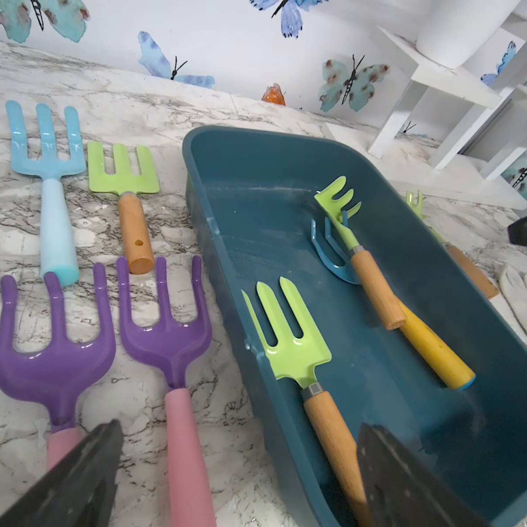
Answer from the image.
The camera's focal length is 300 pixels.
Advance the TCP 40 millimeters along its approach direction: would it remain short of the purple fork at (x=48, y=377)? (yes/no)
Yes
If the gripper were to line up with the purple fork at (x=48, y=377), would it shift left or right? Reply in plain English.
To line up with the purple fork at (x=48, y=377), the gripper must shift left.
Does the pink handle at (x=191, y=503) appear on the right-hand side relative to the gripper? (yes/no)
No
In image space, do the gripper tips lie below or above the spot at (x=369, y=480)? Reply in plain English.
The gripper tips appear above the spot at (x=369, y=480) in the picture.
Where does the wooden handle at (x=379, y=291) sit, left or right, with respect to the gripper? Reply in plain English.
To bring the tool in line with the wooden handle at (x=379, y=291), nudge it right.
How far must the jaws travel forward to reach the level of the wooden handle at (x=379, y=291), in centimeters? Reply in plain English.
The remaining forward travel before the fingers are even with the wooden handle at (x=379, y=291) is 18.6 centimeters.
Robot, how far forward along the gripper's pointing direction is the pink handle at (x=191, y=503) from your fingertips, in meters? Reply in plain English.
To be level with the pink handle at (x=191, y=503), the gripper must still advance 0.029 meters.
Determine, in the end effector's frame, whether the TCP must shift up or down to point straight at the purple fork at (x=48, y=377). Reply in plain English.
In the end effector's frame, the vertical direction toward the purple fork at (x=48, y=377) is down.
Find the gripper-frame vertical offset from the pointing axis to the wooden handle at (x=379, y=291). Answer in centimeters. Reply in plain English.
In gripper coordinates, the vertical correction needed to align with the wooden handle at (x=379, y=291) is 6.2 centimeters down.
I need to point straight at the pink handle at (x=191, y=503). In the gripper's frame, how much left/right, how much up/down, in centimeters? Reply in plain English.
The alignment correction needed for the pink handle at (x=191, y=503) in the end effector's frame is 2.6 centimeters left and 9.5 centimeters down.
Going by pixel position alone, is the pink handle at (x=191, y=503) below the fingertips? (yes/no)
Yes.
